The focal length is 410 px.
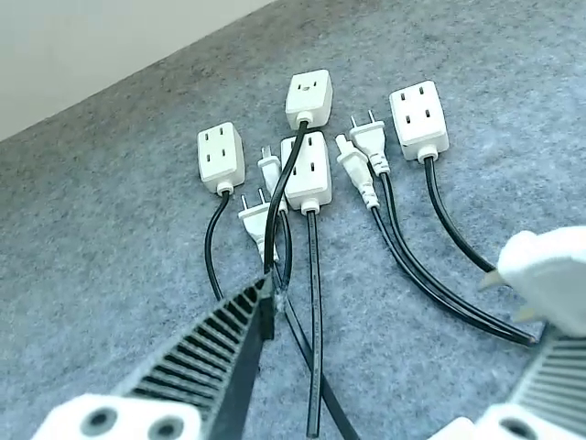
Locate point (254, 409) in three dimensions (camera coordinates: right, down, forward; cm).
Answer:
(-1.9, 9.5, 21.0)

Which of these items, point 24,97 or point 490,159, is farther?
point 24,97

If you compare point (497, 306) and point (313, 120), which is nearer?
point (497, 306)

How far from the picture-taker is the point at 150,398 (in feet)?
0.263

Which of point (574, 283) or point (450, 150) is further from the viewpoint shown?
point (450, 150)

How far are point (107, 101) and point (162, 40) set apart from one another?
3.20 inches

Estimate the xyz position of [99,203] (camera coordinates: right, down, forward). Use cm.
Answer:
(-15.1, -1.3, 32.5)

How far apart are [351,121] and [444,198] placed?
94mm

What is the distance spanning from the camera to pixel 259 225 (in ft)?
0.844

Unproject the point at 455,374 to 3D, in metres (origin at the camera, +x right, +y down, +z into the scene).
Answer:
(0.076, 0.072, 0.194)

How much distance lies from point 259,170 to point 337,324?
0.130 metres

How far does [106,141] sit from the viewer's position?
14.49 inches

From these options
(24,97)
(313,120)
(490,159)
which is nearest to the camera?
(490,159)

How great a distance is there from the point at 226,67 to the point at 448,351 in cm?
30.4

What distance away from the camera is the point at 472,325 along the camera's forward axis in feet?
0.664

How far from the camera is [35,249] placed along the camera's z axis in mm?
318

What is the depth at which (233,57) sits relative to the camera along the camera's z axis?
386 millimetres

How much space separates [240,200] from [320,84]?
102mm

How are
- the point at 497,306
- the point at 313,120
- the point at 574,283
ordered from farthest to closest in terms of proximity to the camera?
the point at 313,120 → the point at 497,306 → the point at 574,283

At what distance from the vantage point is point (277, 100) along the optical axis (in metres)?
0.337

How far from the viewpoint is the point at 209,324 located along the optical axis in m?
0.103

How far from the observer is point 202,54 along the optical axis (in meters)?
0.404

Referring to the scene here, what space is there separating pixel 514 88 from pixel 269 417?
0.253 meters
